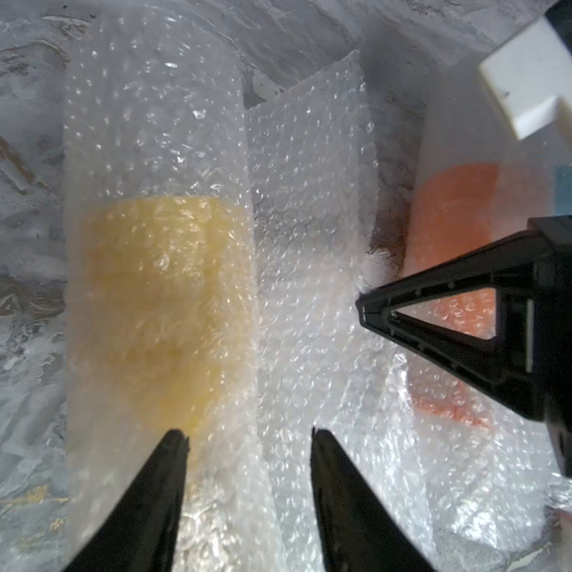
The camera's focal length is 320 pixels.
| tool tip to the bubble wrap at 158,201 | 94 millimetres |
